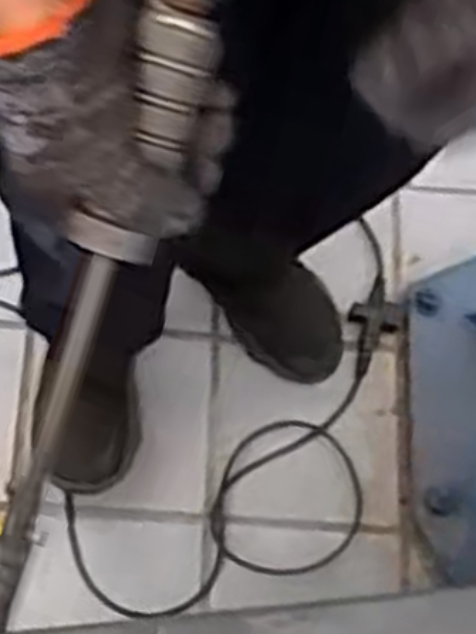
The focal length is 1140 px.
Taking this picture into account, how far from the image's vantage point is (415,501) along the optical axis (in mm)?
1246

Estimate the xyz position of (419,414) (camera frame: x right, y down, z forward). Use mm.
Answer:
(200, 108, 1289)

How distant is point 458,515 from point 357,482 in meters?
0.110

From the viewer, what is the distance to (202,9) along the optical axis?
534mm

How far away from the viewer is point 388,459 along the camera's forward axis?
1.270 meters

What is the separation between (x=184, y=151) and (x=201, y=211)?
29 millimetres

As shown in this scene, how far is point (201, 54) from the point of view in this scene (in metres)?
0.539

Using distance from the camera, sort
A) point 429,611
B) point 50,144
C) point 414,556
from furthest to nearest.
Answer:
point 414,556
point 429,611
point 50,144

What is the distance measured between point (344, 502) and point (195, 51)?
0.794m

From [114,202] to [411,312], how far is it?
86.5 cm

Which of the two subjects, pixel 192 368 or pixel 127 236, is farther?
pixel 192 368

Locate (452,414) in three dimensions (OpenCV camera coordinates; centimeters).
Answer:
(23.5, 10.7, 128.4)

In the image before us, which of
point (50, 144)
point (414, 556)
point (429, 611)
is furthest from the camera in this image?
point (414, 556)

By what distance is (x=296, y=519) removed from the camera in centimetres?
123.6

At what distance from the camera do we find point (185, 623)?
107.8 cm

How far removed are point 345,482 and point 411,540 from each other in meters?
0.092

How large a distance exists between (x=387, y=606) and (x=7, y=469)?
420 mm

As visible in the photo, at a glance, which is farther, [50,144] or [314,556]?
[314,556]

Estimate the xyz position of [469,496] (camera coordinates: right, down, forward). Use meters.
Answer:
(0.244, 0.190, 1.235)

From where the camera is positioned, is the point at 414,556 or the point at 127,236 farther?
the point at 414,556

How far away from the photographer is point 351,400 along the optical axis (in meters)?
1.293

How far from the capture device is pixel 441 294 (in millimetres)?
1328

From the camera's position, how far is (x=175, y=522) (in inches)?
47.99
